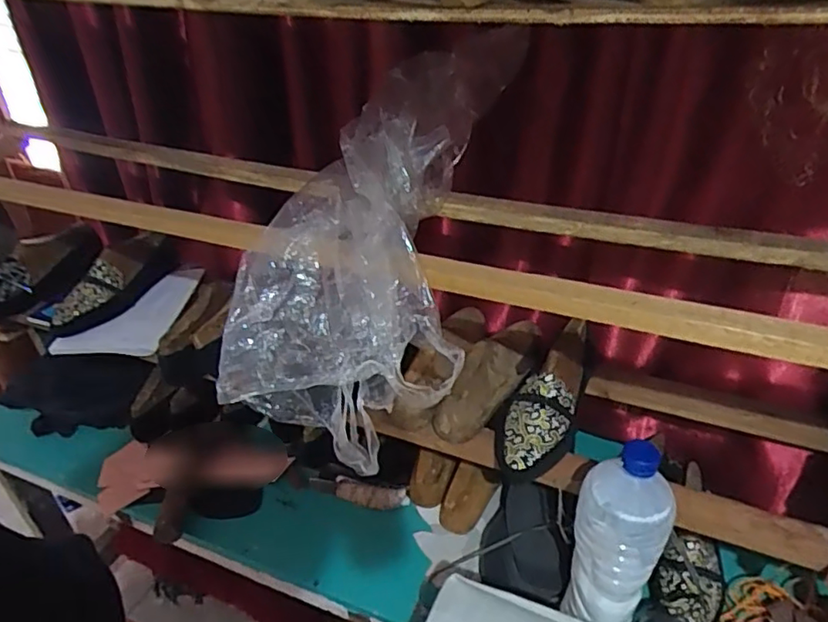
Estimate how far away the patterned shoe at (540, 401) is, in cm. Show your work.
Edge pixels: (570, 320), (541, 475)
True size across the line of sight: about 18.8 cm
Size in pixels = sqrt((570 - 541)^2 + (475 - 320)^2) = 158 px
Focal length: about 590 px
Depth = focal length * true size / size in pixels = 590 * 18.8 / 158 = 70.2 cm
